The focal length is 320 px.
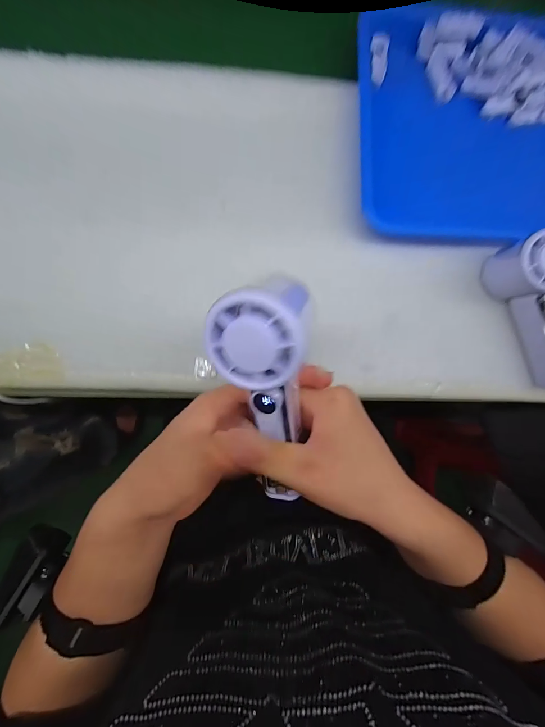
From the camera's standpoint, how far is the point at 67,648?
9.19 inches

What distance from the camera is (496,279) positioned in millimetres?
353

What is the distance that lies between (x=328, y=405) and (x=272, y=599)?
177mm

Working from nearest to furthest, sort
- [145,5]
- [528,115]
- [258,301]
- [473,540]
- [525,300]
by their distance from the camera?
[258,301]
[473,540]
[525,300]
[528,115]
[145,5]

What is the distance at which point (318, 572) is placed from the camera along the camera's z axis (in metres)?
0.295

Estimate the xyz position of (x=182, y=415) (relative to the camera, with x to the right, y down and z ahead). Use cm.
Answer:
(-6.3, 3.7, 22.6)

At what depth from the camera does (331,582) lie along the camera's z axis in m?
0.285

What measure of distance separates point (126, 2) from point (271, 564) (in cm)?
143.7

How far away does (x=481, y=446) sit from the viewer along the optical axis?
0.635 metres

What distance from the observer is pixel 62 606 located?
0.768 feet

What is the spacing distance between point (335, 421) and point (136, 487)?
142mm

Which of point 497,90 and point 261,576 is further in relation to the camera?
point 497,90

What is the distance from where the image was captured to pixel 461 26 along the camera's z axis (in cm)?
35.4

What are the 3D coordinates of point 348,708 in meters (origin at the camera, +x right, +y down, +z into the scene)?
(0.043, 0.193, 0.179)

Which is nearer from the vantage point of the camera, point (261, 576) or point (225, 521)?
point (261, 576)

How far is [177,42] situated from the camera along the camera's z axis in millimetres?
1020

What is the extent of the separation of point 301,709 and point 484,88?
0.578 m

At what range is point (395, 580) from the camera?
0.274 meters

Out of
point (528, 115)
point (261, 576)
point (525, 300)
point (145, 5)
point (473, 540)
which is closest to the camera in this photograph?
point (473, 540)

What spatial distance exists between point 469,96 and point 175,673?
1.960 feet

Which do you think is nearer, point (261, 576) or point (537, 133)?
point (261, 576)

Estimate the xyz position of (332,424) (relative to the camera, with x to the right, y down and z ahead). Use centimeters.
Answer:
(4.0, 4.1, 21.4)

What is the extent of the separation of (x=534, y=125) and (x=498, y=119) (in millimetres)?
45
